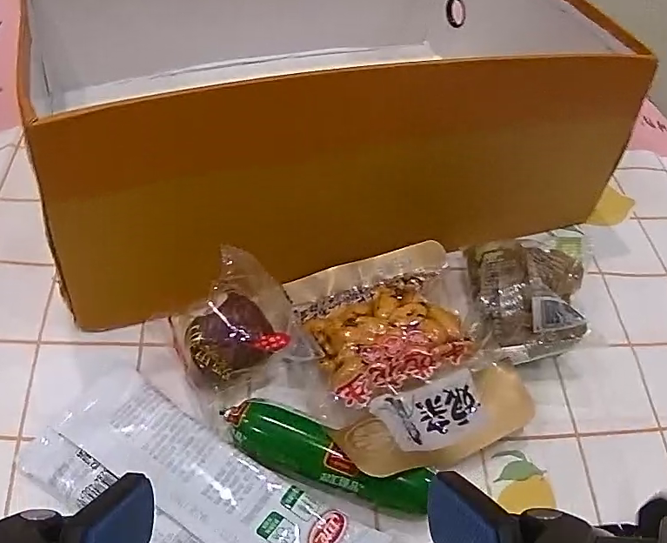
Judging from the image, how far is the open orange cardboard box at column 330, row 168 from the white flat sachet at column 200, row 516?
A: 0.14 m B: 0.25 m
A
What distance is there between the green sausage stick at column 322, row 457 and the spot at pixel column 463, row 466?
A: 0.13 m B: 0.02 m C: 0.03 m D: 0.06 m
D
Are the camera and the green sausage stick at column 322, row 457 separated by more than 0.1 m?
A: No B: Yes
B
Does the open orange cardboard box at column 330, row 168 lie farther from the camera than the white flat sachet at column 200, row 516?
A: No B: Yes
B
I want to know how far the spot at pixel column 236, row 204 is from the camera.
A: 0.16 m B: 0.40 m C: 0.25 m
C
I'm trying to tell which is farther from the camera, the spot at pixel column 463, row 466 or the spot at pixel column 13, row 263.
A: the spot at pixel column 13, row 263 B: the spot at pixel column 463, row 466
A
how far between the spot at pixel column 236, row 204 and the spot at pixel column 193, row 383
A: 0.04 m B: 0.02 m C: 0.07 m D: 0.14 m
C
